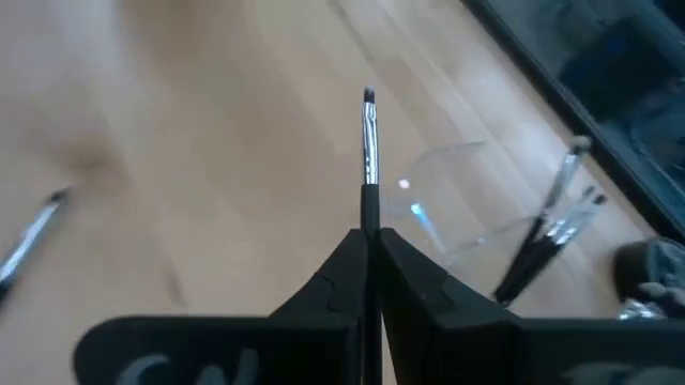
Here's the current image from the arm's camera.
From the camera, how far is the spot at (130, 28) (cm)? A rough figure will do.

26

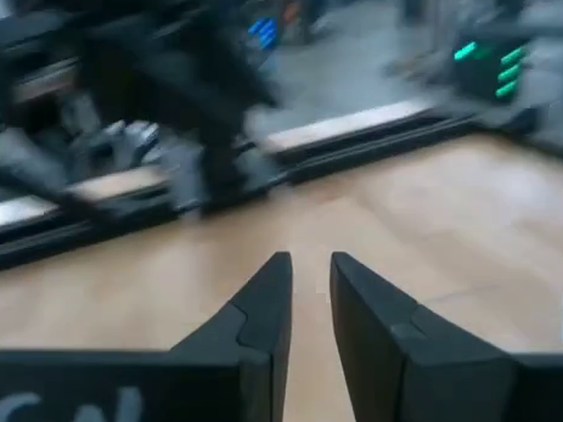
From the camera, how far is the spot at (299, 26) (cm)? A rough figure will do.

479

